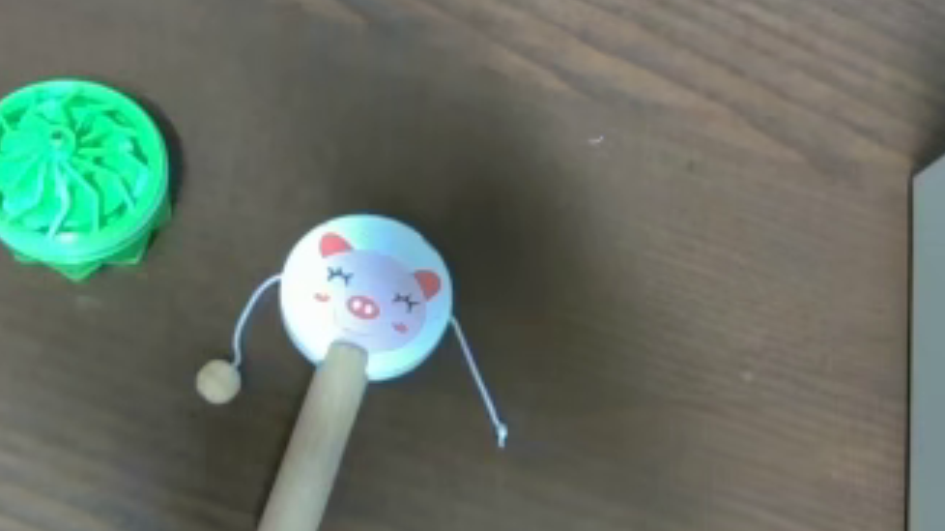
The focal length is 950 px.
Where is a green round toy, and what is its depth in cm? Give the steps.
Position in the image: (65, 152)
Edge pixels: (6, 243), (141, 107)
Size in pixels = √((141 − 6)² + (243 − 107)²) = 192 px
Actual size ≈ 5.1 cm
Depth = focal length × actual size / size in pixels = 950 × 5.1 / 192 = 25.2 cm
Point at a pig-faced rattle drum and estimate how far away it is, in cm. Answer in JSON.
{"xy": [366, 288], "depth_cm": 27.2}
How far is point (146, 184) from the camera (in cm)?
25.4
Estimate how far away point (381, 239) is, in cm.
27.9
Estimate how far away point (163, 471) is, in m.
0.258
